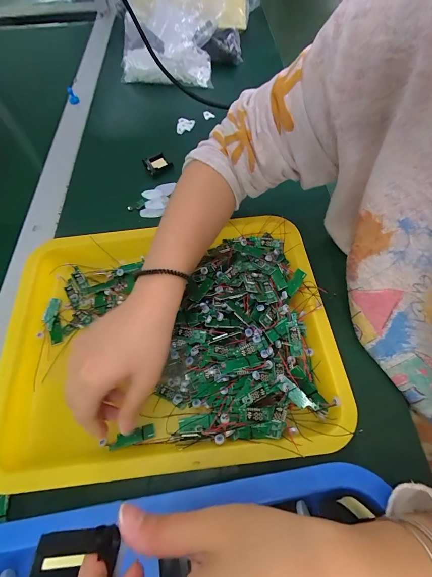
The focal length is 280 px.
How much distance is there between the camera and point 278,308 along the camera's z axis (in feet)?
1.004

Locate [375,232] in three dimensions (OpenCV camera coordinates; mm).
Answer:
(135, -47, 242)

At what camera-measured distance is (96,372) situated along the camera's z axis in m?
0.206

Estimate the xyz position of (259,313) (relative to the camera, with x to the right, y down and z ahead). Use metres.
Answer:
(0.047, 0.026, 0.307)

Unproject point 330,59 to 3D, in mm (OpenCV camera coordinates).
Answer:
(82, -164, 204)

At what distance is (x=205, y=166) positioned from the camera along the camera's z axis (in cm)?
29.2

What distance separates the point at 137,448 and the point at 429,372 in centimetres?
27.0

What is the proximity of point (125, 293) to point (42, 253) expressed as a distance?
0.115 metres

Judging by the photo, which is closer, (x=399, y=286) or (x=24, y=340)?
(x=399, y=286)

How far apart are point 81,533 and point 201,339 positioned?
0.170m

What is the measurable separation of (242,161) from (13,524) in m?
0.354

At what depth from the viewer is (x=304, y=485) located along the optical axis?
21.9 cm

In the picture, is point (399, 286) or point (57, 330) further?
point (57, 330)

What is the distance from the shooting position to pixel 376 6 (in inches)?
7.06

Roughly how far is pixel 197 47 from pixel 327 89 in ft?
1.632

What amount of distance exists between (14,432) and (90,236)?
219 mm

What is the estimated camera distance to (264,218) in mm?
358

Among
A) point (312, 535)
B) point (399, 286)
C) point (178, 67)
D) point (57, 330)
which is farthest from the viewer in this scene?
point (178, 67)

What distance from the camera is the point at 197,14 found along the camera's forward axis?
544mm

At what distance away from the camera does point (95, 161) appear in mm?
511

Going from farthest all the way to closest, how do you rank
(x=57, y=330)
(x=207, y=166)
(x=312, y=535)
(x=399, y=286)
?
(x=57, y=330), (x=207, y=166), (x=399, y=286), (x=312, y=535)

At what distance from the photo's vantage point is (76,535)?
145 mm

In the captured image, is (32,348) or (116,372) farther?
(32,348)
